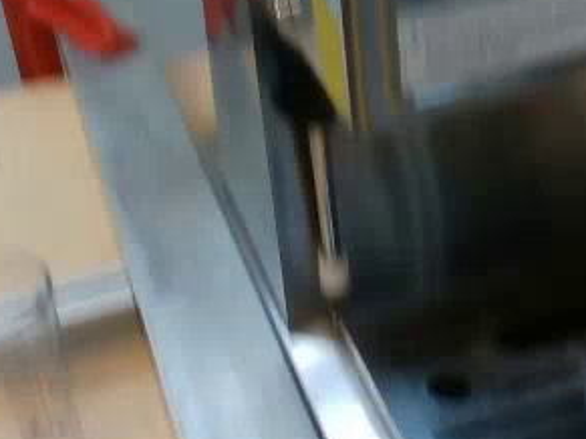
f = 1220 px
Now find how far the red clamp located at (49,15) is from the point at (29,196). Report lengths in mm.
136 mm
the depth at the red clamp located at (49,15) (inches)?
30.9 in
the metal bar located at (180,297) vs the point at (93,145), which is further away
The point at (93,145)
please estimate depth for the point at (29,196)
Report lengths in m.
0.715 m
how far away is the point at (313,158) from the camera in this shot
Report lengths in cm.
47.2 cm
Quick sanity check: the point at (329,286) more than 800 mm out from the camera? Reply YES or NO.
NO
